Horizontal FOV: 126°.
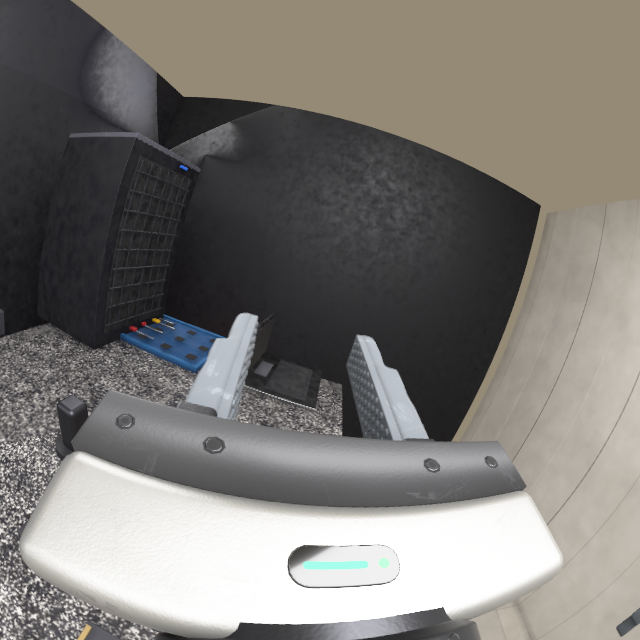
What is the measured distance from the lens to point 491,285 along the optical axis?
2.02 meters

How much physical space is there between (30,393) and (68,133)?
60.54 inches

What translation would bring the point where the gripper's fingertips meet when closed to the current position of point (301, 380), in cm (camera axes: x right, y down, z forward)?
(-8.0, 27.7, 121.7)

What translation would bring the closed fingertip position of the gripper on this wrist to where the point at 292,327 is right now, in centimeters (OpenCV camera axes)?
(-20.0, 4.5, 204.7)

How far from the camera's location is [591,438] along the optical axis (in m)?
1.00

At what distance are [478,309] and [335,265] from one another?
3.870 ft

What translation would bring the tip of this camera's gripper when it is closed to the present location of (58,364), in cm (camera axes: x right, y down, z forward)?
(-95.3, 15.2, 60.6)

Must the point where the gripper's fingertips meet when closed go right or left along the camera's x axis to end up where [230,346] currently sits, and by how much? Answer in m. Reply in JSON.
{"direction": "left", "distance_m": 0.027}

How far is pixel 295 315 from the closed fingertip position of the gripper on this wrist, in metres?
2.04

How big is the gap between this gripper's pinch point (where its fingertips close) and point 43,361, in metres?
1.17

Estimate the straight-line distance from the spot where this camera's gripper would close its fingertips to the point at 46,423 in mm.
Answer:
875

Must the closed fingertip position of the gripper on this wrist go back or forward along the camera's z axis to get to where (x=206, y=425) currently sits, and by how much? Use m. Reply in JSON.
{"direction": "back", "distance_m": 0.094}

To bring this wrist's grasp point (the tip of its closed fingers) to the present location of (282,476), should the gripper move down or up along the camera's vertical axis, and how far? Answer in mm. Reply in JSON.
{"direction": "down", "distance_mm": 19}

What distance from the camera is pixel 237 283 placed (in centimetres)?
216.1

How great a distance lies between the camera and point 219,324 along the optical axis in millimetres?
2238

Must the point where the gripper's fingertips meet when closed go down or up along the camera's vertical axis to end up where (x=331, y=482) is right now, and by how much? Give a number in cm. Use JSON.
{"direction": "down", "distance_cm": 2.1}

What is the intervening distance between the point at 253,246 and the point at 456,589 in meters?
2.21

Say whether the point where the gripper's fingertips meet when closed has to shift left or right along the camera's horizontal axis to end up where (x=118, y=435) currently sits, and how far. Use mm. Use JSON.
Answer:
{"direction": "left", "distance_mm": 33}

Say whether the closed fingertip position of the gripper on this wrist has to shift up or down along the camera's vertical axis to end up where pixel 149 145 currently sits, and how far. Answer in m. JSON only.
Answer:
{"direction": "up", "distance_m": 0.700}

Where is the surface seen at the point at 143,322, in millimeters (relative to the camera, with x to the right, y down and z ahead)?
(-895, 13, 1293)
